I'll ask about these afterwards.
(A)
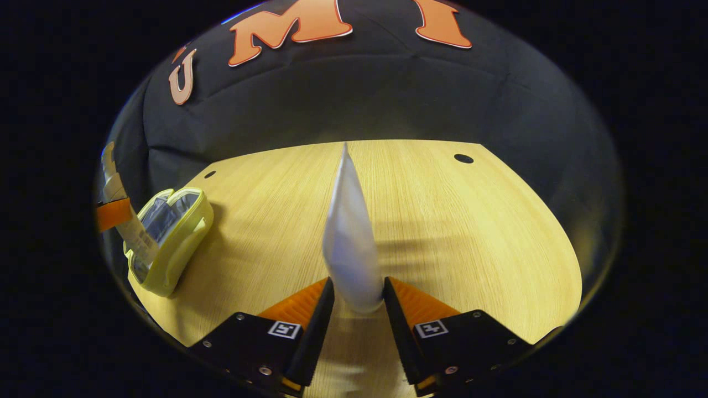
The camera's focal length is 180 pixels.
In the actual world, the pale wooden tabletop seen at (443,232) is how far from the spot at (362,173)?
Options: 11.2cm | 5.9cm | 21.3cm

21.3cm

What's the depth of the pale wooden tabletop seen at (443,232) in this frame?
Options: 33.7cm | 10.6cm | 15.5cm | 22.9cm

22.9cm

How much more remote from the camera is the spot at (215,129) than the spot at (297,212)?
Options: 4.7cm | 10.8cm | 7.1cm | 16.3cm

16.3cm

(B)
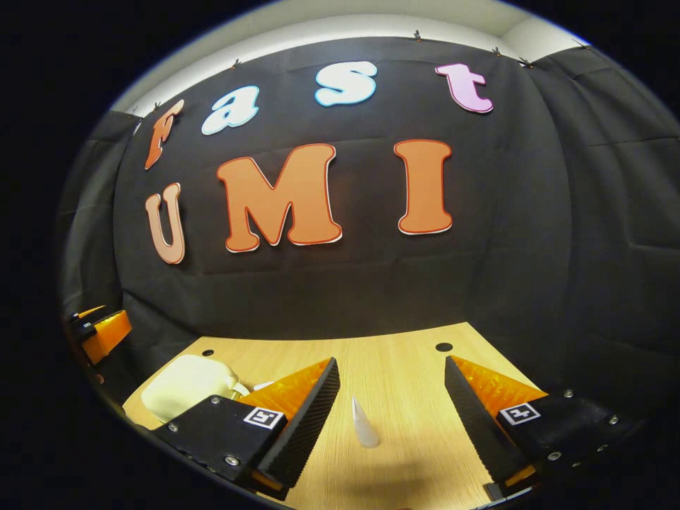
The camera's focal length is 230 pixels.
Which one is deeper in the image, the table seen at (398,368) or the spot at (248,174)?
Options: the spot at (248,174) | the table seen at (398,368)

the spot at (248,174)

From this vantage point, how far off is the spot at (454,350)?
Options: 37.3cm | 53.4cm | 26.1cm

53.4cm

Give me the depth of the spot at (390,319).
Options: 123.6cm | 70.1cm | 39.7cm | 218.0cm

70.1cm

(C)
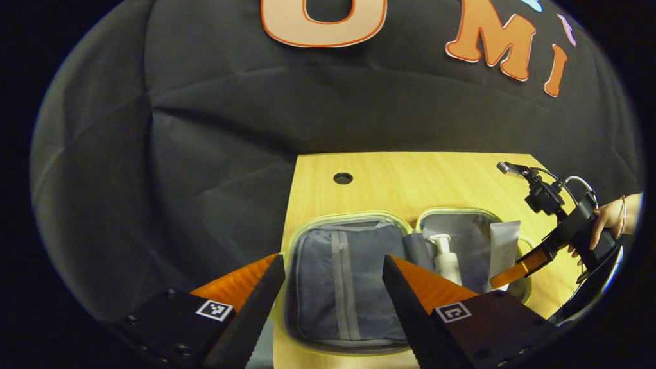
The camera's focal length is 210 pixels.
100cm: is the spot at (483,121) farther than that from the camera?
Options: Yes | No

No

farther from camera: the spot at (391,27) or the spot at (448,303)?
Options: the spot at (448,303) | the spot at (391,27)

the spot at (391,27)

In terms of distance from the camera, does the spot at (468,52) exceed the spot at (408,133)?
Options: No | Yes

No

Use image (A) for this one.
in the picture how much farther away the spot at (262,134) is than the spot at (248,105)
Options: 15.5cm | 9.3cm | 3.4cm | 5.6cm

9.3cm

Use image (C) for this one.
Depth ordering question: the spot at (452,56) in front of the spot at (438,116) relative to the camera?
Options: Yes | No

Yes

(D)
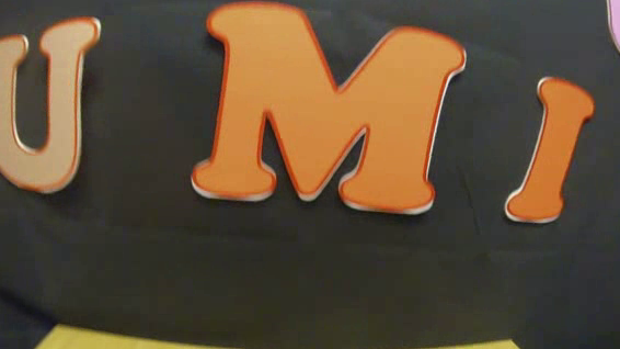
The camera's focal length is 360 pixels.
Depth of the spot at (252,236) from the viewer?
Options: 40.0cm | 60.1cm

40.0cm

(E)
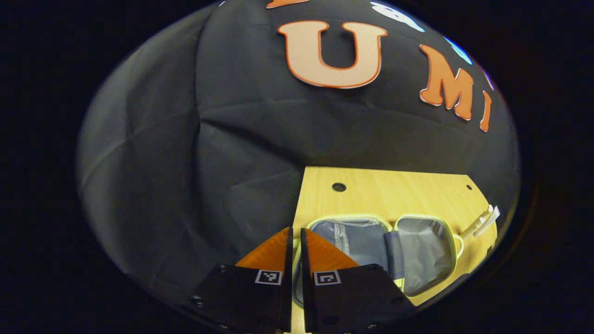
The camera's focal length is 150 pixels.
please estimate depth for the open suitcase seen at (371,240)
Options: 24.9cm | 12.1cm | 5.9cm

24.9cm

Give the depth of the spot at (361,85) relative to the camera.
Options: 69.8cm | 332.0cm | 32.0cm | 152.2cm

32.0cm

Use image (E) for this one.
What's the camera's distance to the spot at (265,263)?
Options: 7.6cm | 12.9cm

7.6cm

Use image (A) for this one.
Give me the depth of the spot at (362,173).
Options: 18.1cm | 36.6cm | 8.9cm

36.6cm

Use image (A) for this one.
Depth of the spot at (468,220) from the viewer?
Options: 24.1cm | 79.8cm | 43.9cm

24.1cm

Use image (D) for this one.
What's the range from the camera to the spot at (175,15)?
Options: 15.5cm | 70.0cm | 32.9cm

32.9cm

